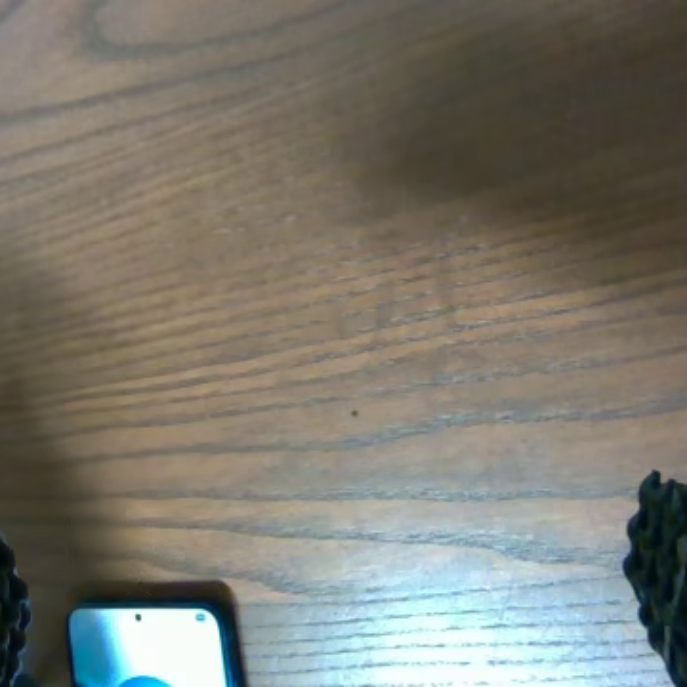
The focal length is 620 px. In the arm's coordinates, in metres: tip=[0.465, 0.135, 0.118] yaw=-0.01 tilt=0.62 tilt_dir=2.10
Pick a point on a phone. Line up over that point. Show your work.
Phone: pixel (142, 642)
Going straight down, the gripper lands at: (432, 476)
Error right in the picture ~ -0.113 m
Error up in the picture ~ -0.069 m
Picture right, in the arm's axes = (cos(yaw), sin(yaw)) = (cos(-0.01), sin(-0.01)) = (1.000, -0.010)
Picture up, in the arm's axes = (-sin(yaw), cos(yaw)) = (0.010, 1.000)
Move = error right * picture right + error up * picture up = -0.113 * (1.000, -0.010) + (-0.069) * (0.010, 1.000) = (-0.114, -0.068) m
New position = tip + move = (0.465, 0.135) + (-0.114, -0.068) = (0.351, 0.067) m
Length of the move = sqrt((-0.114)**2 + (-0.068)**2) = 0.133 m
Lined up already (within 0.02 m)? 0.133 >= 0.02, so no
